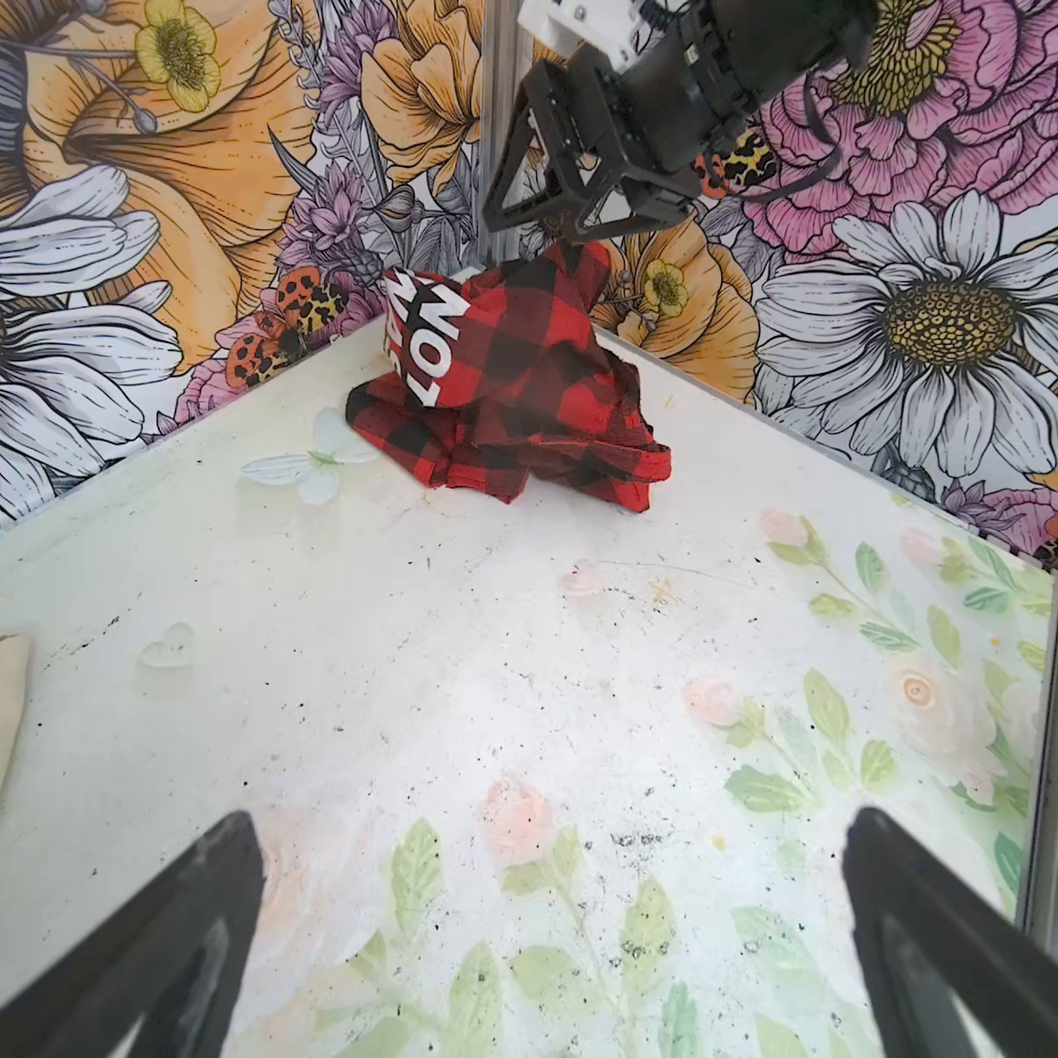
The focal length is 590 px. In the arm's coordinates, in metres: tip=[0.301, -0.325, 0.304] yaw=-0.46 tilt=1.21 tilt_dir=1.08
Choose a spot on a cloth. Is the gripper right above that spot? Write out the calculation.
Cloth: pixel (503, 398)
Where the gripper would land: (496, 1023)
Error right in the image: about -0.021 m
Error up in the image: about 0.353 m
Image right, in the arm's axes = (cos(yaw), sin(yaw)) = (cos(-0.46), sin(-0.46)) = (0.896, -0.444)
Image up, in the arm's axes = (-sin(yaw), cos(yaw)) = (0.444, 0.896)
Move = error right * image right + error up * image up = -0.021 * (0.896, -0.444) + 0.353 * (0.444, 0.896) = (0.138, 0.326) m
Goal = tip + move = (0.301, -0.325) + (0.138, 0.326) = (0.439, 0.001) m
Distance to move = sqrt(0.138^2 + 0.326^2) = 0.354 m
Lined up (within 0.02 m)? 0.354 >= 0.02, so no
